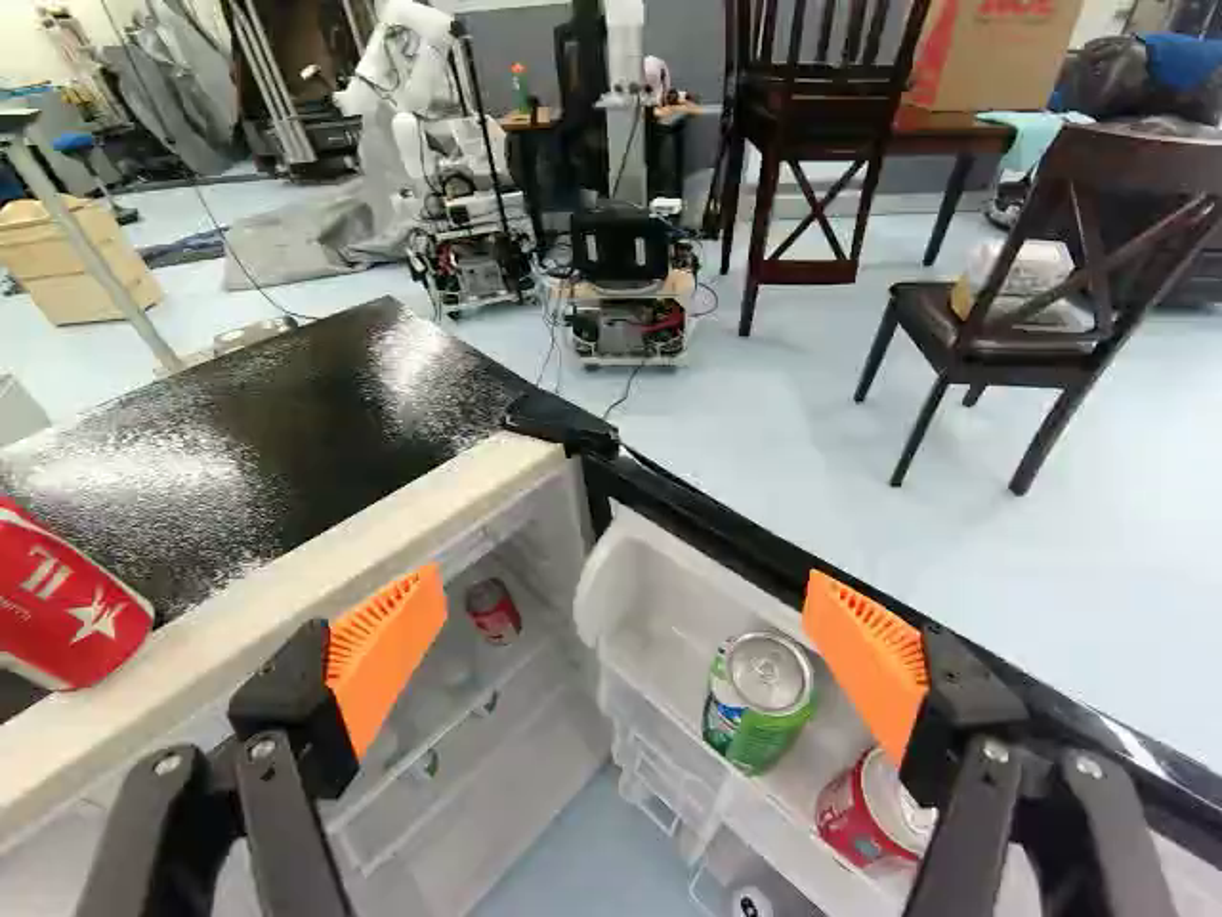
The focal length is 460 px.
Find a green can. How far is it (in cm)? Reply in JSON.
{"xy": [758, 703], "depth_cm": 26.6}
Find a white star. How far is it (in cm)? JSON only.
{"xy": [105, 618], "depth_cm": 24.4}
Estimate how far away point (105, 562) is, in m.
0.294
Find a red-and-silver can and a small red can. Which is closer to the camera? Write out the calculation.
Red-and-silver can: pixel (877, 810), depth ≈ 24.4 cm
Small red can: pixel (491, 612), depth ≈ 60.8 cm
Compare the depths: 24.4 < 60.8
Closer: red-and-silver can
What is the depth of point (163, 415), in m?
0.409
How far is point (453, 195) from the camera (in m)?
2.071
